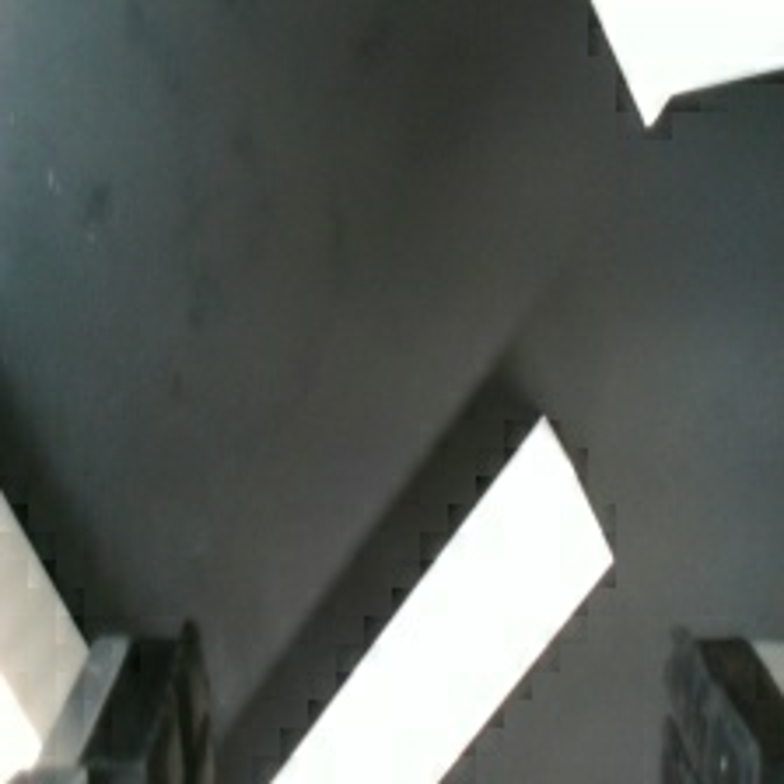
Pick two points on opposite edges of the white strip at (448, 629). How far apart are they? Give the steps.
Actual size ~ 4.0 cm
Edge pixels: (410, 601), (517, 680)
Size in the image = sqrt((517 - 410)**2 + (680 - 601)**2) = 133 px
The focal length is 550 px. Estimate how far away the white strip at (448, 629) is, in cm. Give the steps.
Distance from the camera = focal length * actual size / size in the image = 550 * 4.0 / 133 = 16.5 cm
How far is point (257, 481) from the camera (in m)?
0.187
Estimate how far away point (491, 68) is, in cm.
17.0
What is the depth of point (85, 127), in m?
0.174
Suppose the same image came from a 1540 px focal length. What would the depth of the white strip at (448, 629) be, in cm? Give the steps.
Distance from the camera = focal length * actual size / size in the image = 1540 * 4.0 / 133 = 46.3 cm
